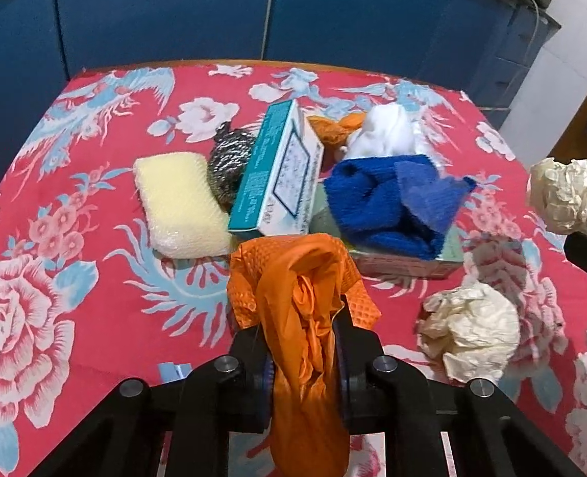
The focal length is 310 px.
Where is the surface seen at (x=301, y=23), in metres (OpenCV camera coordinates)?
(0.010, -0.420, 0.515)

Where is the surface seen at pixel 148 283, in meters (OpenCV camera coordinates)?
(-0.085, 0.027, 0.170)

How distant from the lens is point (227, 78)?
0.314 meters

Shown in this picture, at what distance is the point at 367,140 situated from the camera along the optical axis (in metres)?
0.179

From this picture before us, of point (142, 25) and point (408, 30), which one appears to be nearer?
point (142, 25)

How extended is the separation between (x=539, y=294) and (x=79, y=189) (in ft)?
1.231

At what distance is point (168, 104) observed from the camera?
274 millimetres

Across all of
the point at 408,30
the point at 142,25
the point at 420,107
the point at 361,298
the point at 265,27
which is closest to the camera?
the point at 361,298

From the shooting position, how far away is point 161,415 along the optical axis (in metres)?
0.068

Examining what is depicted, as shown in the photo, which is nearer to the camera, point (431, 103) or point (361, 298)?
point (361, 298)

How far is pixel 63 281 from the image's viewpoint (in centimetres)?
15.9

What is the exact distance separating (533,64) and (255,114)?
1420 millimetres

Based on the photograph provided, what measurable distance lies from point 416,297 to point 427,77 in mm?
841

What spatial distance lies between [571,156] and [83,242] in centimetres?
156.6

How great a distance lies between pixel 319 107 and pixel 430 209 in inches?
7.53

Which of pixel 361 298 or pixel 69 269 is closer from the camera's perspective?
pixel 361 298

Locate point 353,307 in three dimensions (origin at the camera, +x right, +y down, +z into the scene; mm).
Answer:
(22, 25, 112)

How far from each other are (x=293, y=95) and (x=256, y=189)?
0.198m

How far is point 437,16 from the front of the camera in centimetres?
59.8

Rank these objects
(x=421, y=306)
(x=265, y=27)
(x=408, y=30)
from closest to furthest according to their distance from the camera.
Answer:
1. (x=421, y=306)
2. (x=265, y=27)
3. (x=408, y=30)

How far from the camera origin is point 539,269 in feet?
0.696

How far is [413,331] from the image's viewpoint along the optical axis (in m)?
0.173

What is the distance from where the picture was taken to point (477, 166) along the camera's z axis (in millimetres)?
284
